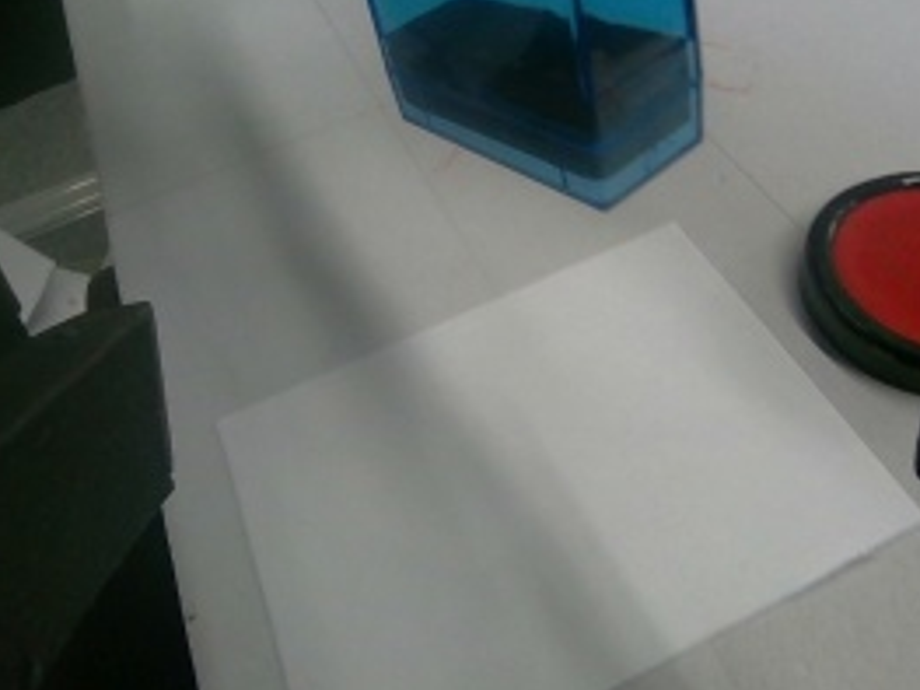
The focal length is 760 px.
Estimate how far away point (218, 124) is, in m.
0.29
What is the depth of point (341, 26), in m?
0.32
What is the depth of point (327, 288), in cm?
23.6
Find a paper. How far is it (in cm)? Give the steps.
Location: (578, 478)
Endpoints: (274, 615), (810, 383)
Span in the image = sqrt((810 - 274)**2 + (615 - 383)**2) = 584 px
True span ~ 14.6 cm
Distance from the camera = focal length * true span / span in the image = 760 * 14.6 / 584 = 19.0 cm
